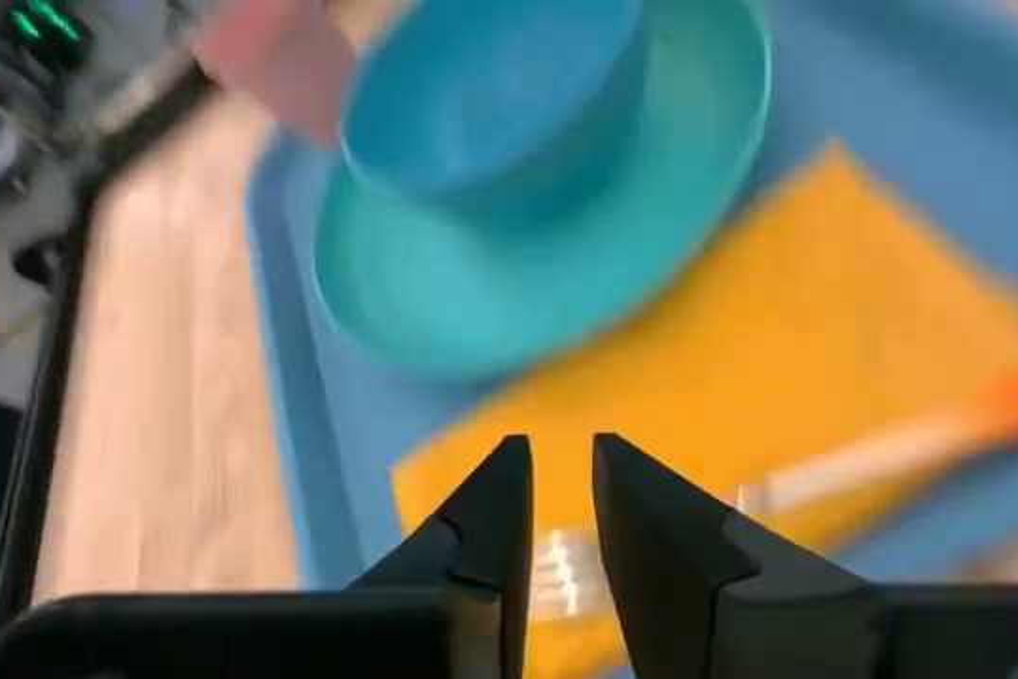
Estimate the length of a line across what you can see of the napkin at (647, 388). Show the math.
Real size ≈ 23.5 cm
Edge pixels: (400, 506), (954, 243)
Size in pixels = sqrt((954 - 400)^2 + (506 - 243)^2) = 613 px
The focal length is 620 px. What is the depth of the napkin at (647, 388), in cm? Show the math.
Depth = focal length * real size / size in pixels = 620 * 23.5 / 613 = 23.8 cm
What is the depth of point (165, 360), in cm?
45.8
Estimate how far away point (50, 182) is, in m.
3.681
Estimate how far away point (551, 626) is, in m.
0.215
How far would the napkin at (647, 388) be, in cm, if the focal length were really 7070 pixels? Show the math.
Depth = focal length * real size / size in pixels = 7070 * 23.5 / 613 = 271.0 cm
